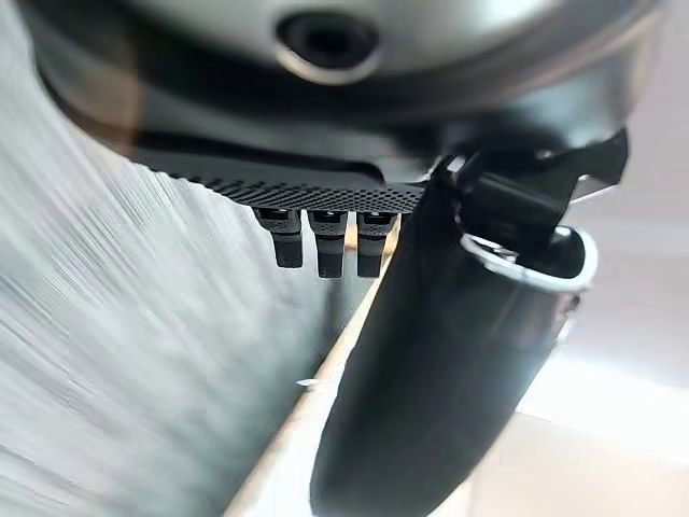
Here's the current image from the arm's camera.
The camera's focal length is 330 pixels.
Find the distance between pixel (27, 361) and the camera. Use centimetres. It's 45 centimetres away.
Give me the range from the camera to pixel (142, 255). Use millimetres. The depth is 574 millimetres.
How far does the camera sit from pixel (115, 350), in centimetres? It's 56 centimetres away.
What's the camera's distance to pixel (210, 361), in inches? The depth is 30 inches.
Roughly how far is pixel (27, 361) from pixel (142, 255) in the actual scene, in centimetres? 21 centimetres
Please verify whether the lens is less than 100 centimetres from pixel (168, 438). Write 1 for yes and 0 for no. 1
